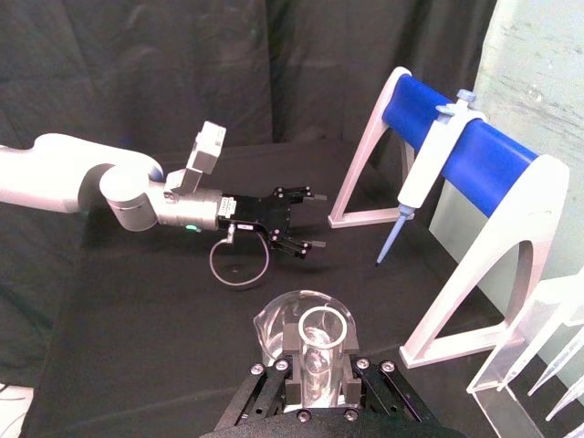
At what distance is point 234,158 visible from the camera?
85.2 cm

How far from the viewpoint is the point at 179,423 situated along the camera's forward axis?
0.39 m

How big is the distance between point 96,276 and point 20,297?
679mm

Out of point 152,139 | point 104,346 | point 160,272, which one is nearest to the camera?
point 104,346

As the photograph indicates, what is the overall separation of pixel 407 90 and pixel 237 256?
0.35 m

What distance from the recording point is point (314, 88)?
0.86 metres

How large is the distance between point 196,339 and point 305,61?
64.4cm

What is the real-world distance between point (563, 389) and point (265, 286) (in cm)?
39.1

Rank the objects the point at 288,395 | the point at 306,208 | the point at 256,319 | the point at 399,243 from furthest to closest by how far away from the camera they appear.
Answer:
the point at 306,208 > the point at 399,243 > the point at 256,319 > the point at 288,395

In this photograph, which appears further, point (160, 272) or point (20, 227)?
point (20, 227)

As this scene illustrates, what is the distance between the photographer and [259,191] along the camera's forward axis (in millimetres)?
747

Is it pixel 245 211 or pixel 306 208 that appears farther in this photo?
pixel 306 208

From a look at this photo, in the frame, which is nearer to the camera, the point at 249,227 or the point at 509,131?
the point at 249,227

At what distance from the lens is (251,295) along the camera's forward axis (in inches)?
20.68

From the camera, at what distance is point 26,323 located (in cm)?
107.2

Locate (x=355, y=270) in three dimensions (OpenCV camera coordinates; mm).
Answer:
(102, 81, 575)

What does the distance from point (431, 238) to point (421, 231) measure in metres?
0.02

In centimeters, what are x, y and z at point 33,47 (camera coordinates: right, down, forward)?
(-51.1, -34.1, 70.6)

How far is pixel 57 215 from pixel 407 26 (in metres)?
0.96

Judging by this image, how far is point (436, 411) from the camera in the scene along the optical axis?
15.84 inches

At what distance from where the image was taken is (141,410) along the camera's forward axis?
1.298 ft

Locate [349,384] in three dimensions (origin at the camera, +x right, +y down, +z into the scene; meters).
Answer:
(0.022, 0.062, 0.135)

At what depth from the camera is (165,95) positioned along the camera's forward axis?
79.4 cm
